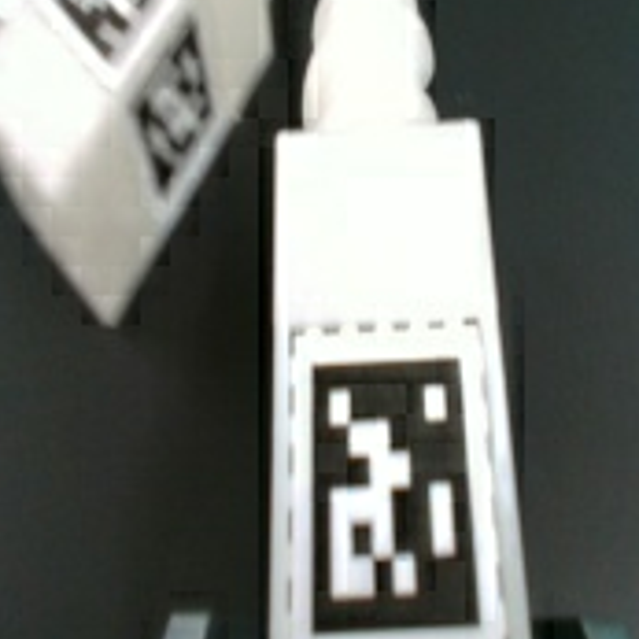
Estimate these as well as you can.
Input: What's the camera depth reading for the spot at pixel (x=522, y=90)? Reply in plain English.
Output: Close to 14.8 cm.
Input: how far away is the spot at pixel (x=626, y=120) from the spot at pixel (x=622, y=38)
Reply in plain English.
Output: Somewhere around 1.6 cm.
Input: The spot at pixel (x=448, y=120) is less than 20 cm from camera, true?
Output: yep
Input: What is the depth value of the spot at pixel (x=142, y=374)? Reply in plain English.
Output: It's about 13.0 cm away.
